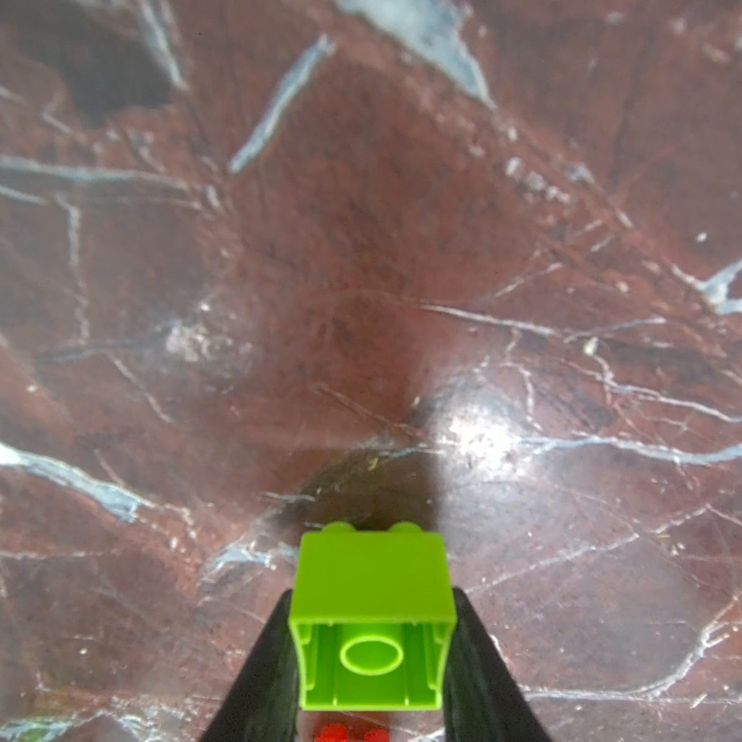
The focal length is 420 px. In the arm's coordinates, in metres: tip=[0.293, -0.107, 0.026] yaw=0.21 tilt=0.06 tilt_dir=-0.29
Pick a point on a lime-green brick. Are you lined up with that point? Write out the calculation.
Lime-green brick: at (370, 604)
Spot straight below the gripper: (373, 605)
Error right in the image ≈ -0.001 m
Error up in the image ≈ 0.016 m
Image right, in the arm's axes = (cos(yaw), sin(yaw)) = (cos(0.21), sin(0.21)) = (0.978, 0.208)
Image up, in the arm's axes = (-sin(yaw), cos(yaw)) = (-0.208, 0.978)
Move = error right × image right + error up × image up = -0.001 × (0.978, 0.208) + 0.016 × (-0.208, 0.978) = (-0.004, 0.015) m
New position = tip + move = (0.293, -0.107) + (-0.004, 0.015) = (0.289, -0.092) m
Distance to move = √((-0.004)² + 0.015²) = 0.016 m
Lined up (within 0.02 m)? 0.016 < 0.02, so yes
